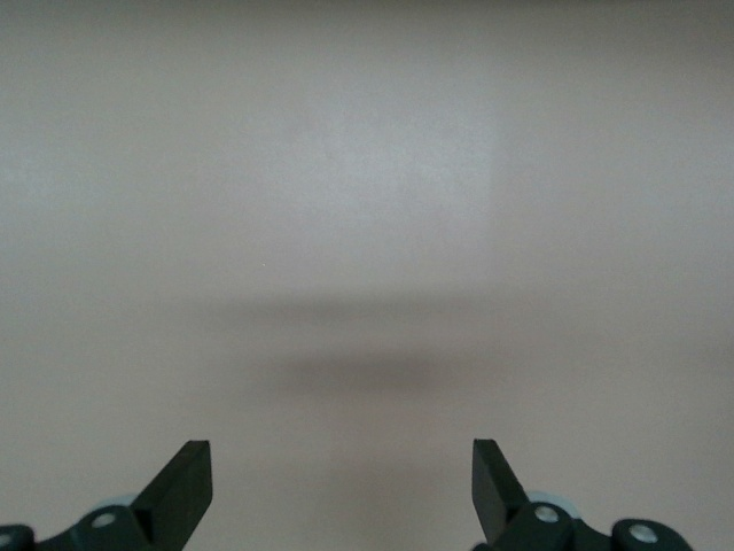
Relative to the camera, the surface at [123, 246] sits at a depth of 53.8 cm.
Measured point to point, the surface at [661, 460] and the surface at [123, 246] are 73.2 cm apart.
In camera coordinates, the surface at [20, 238] has a depth of 53.6 cm.
The depth of the surface at [619, 201] is 52.8 cm.
From where the picture was taken, the surface at [125, 268] is about 54.1 cm away.
The surface at [7, 302] is at a depth of 54.7 cm.
The surface at [661, 460] sits 57.0 cm from the camera.
